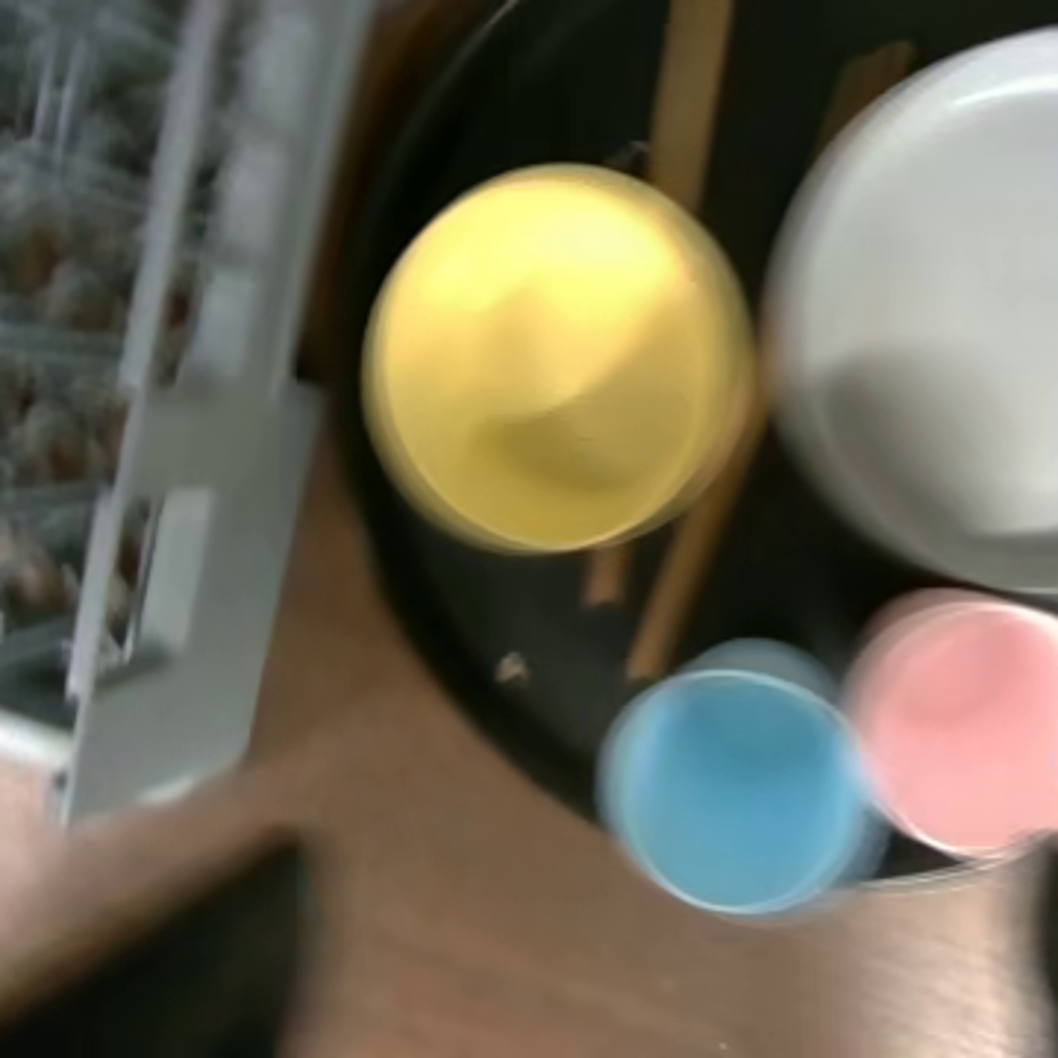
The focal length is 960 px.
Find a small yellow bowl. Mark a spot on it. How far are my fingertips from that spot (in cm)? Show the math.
Where the fingertips would meet: at (662, 877), depth ≈ 9.5 cm
Small yellow bowl: at (559, 336), depth ≈ 35.5 cm
Ahead = object depth − fingertip depth = 35.5 − 9.5 = 26.0 cm
Right of the fingertips ≈ -3.9 cm
Down from the fingertips ≈ -10.6 cm
Straight-line distance = √(ahead² + right² + down²) = √(26.0² + (-3.9)² + (-10.6)²) = 28.3 cm
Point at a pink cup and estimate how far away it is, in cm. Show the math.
Position in the image: (1003, 718)
Opposite edges: (961, 591), (1042, 836)
Apparent span = √((1042 − 961)² + (836 − 591)²) = 258 px
Real span ≈ 7.9 cm
Depth = focal length × real span ÷ apparent span = 960 × 7.9 ÷ 258 = 29.4 cm
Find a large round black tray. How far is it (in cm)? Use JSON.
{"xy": [539, 98], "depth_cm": 34.9}
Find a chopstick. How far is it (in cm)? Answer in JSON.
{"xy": [871, 72], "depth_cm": 33.7}
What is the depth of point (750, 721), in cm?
30.8
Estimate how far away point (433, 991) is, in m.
0.403
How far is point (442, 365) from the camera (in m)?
0.344
